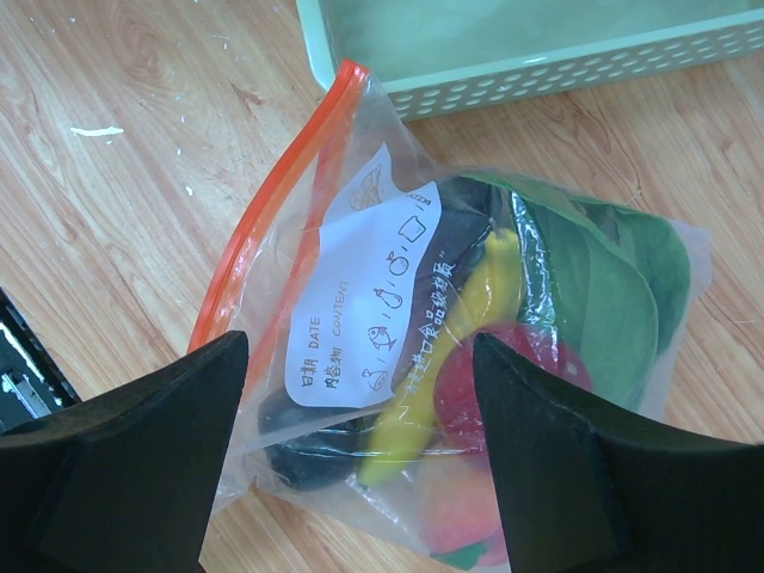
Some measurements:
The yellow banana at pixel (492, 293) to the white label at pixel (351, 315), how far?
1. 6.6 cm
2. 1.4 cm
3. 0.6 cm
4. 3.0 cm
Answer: 1. 6.6 cm
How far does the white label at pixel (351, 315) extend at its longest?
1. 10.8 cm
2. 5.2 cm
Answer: 1. 10.8 cm
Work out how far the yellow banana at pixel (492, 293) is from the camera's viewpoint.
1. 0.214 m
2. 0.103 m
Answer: 1. 0.214 m
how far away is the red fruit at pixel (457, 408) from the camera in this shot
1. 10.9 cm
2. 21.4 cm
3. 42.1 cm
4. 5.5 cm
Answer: 2. 21.4 cm
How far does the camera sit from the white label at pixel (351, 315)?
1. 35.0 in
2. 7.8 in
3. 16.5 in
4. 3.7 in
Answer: 2. 7.8 in
